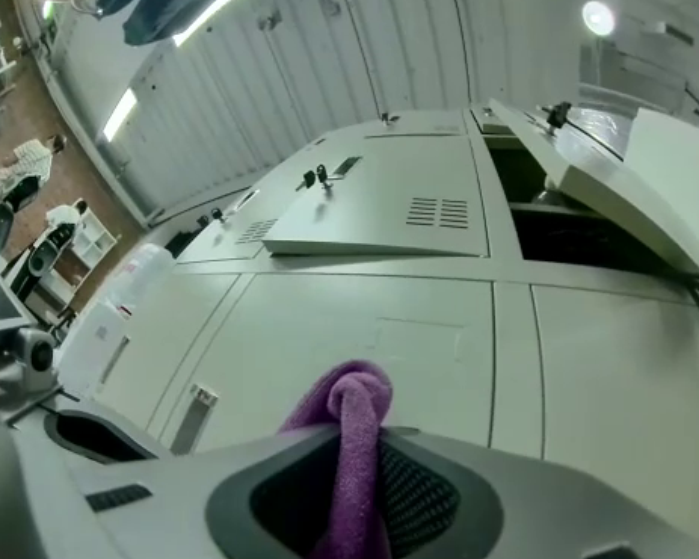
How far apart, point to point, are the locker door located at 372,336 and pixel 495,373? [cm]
9.0 centimetres.
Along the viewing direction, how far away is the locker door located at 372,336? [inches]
6.5 inches.
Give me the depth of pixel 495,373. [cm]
11.8 centimetres.
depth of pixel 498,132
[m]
0.417 metres.
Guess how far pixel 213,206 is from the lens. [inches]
107.8 inches.
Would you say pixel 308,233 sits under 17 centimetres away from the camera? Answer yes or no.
No.
